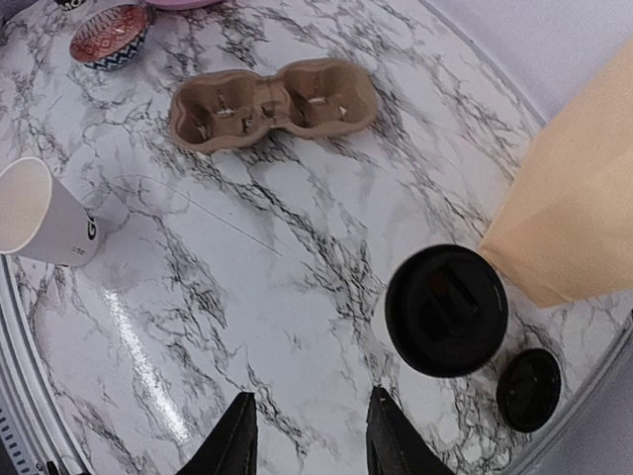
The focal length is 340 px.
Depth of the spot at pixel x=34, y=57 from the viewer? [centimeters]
Roughly 40 centimeters

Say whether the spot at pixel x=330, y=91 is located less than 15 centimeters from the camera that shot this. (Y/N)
N

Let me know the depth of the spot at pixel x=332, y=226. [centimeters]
Roughly 34 centimeters

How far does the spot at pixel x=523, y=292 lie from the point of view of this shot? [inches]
Roughly 13 inches

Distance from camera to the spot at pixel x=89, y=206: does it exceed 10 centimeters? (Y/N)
Y

